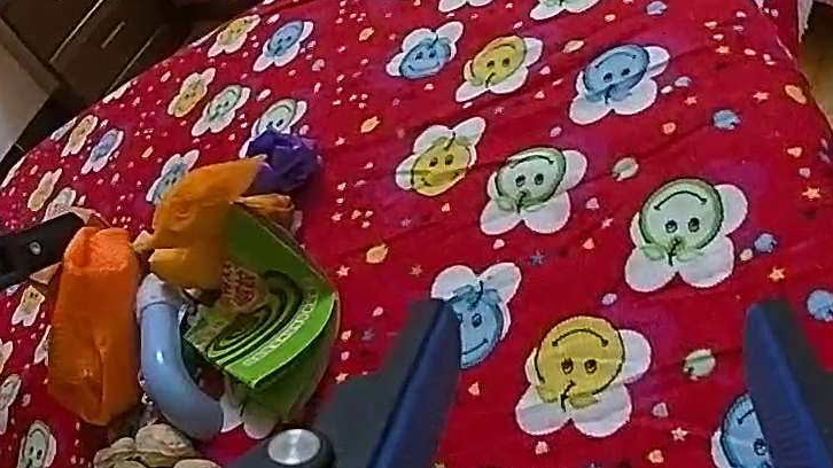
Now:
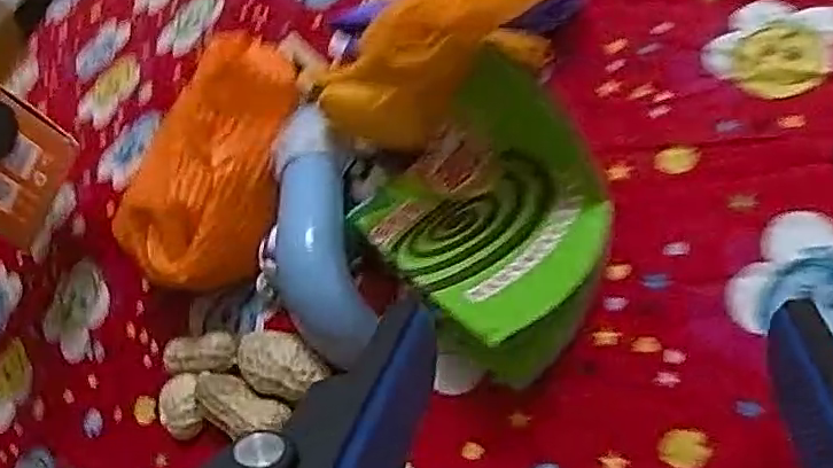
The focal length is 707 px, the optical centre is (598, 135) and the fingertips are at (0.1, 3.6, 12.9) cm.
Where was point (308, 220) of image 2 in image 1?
[157, 345]
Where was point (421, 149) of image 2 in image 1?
[222, 285]
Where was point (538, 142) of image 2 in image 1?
[280, 264]
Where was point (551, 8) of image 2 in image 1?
[287, 173]
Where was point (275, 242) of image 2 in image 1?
[142, 365]
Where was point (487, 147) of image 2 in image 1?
[254, 274]
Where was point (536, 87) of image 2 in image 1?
[279, 228]
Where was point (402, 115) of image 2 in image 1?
[201, 265]
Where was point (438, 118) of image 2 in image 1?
[223, 262]
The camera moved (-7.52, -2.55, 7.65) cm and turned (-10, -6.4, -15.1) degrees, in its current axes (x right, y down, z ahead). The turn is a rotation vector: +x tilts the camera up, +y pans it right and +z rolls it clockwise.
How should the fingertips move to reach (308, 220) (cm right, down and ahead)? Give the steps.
Match in image 1: (157, 345)
Lens distortion: too large to triangulate
Depth ≈ 16.2 cm
Right of the camera ≈ -7.1 cm
Down from the camera ≈ 2.1 cm
Offset = (right, down, depth) - fingertips = (-7.1, 2.1, 16.2) - (0.1, 3.6, 12.9) = (-7.2, -1.5, 3.3) cm
Between the fingers? no
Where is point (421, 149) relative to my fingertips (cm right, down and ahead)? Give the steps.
Match in image 1: (222, 285)
Lens distortion: too large to triangulate
Depth ≈ 18.1 cm
Right of the camera = (x - centre x) * depth / focal length = (421 - 598) * 18.1 / 707 = -4.5 cm
Down from the camera = (y - centre y) * depth / focal length = (149 - 135) * 18.1 / 707 = 0.4 cm
Offset = (right, down, depth) - fingertips = (-4.5, 0.4, 18.1) - (0.1, 3.6, 12.9) = (-4.6, -3.2, 5.2) cm
Between the fingers? no
